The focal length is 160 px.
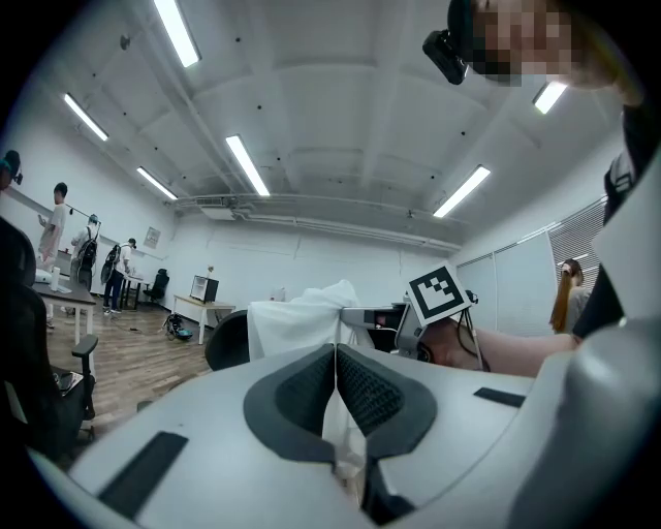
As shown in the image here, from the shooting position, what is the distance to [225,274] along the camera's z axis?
365.3cm

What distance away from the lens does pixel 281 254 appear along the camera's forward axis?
3796 mm

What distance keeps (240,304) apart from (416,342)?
4.164 m

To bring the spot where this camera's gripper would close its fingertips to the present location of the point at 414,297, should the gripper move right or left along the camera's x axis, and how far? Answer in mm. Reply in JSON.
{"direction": "right", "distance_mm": 111}

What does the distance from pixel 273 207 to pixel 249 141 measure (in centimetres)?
175.2

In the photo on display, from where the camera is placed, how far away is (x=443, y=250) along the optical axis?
3.810 m

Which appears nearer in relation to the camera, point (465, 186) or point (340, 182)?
point (465, 186)

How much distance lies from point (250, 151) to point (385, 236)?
11.146 ft

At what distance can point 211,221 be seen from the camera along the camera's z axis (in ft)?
13.103

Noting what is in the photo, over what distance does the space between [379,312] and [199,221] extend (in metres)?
5.856

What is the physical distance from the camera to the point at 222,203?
10.790ft

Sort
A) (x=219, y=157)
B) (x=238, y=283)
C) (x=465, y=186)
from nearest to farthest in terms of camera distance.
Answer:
(x=465, y=186), (x=219, y=157), (x=238, y=283)

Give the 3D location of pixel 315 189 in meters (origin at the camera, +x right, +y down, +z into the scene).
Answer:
(-0.404, -1.958, 3.721)

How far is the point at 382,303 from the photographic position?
11.631ft

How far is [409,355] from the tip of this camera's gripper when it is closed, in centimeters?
16.7

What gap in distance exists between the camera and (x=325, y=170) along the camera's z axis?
3136 millimetres

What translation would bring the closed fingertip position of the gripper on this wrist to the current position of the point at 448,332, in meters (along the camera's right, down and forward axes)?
(0.170, 0.047, 0.083)

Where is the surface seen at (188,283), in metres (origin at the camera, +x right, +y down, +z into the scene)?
(-4.103, 0.497, 3.543)

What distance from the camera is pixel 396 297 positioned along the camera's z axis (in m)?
3.577

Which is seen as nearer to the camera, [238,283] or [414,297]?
[414,297]

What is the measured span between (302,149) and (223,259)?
3.362 meters

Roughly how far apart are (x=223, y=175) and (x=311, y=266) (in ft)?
10.005

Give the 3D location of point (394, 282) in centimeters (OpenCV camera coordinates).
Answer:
(153.3, 39.9, 365.3)

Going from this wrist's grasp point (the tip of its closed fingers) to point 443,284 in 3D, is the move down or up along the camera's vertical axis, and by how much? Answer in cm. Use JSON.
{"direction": "up", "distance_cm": 2.8}

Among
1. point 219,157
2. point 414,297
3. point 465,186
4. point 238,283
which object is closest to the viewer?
point 414,297

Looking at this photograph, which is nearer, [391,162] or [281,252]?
[391,162]

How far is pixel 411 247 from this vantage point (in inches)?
151.70
